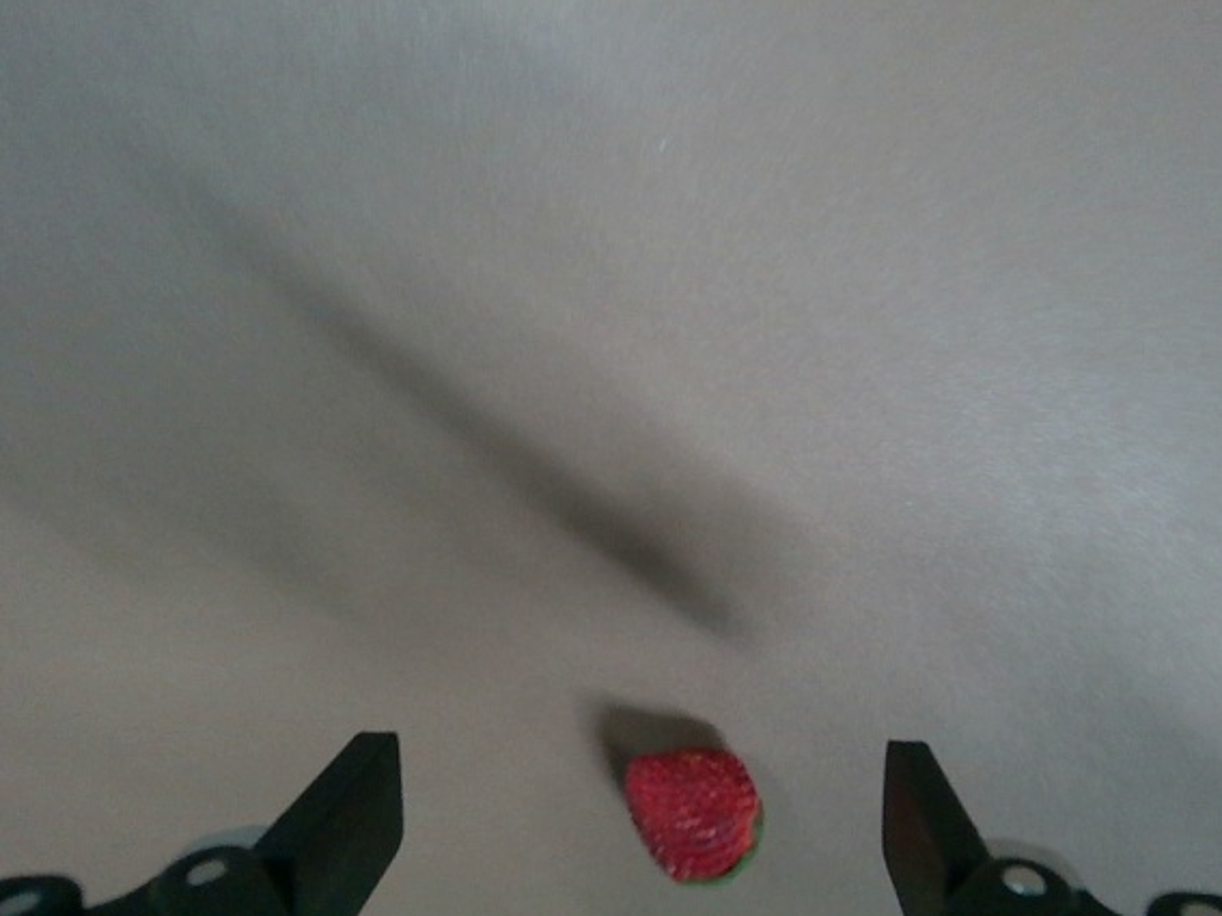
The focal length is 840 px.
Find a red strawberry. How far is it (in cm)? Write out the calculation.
Location: (692, 798)
Edge pixels: (685, 751), (705, 881)
Apparent size = sqrt((705 - 685)^2 + (881 - 751)^2) = 132 px
Actual size: about 3.1 cm
Depth = focal length * actual size / apparent size = 840 * 3.1 / 132 = 19.7 cm
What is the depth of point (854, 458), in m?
0.196
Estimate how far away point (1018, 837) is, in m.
0.221
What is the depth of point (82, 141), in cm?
18.0
